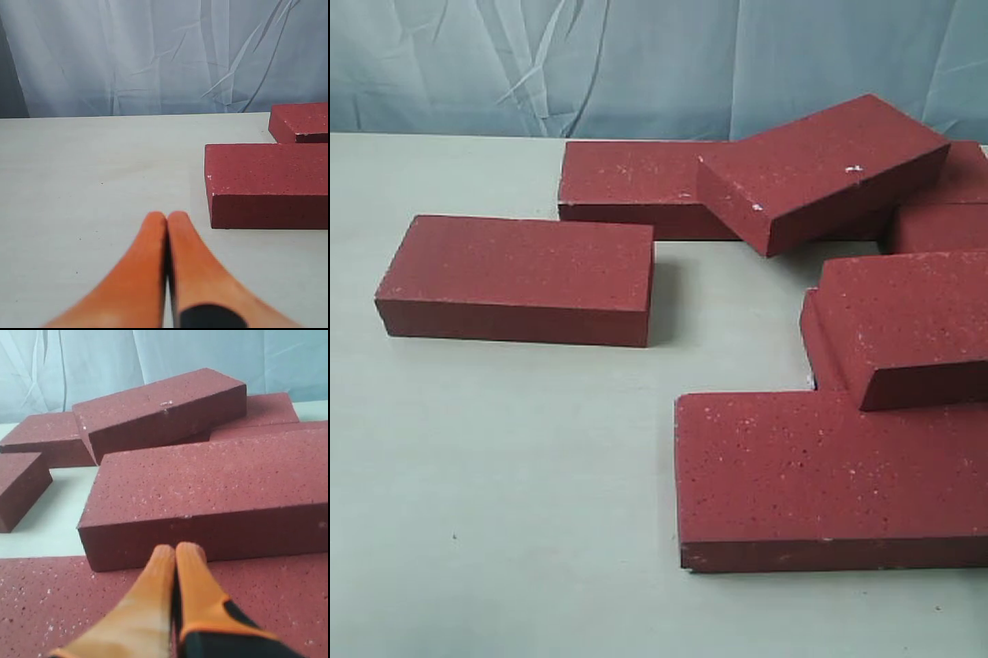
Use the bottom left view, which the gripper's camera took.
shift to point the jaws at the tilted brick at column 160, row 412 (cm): left 2.0; up 0.1
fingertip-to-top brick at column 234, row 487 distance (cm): 17.0
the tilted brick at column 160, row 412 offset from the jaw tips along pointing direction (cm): 34.5
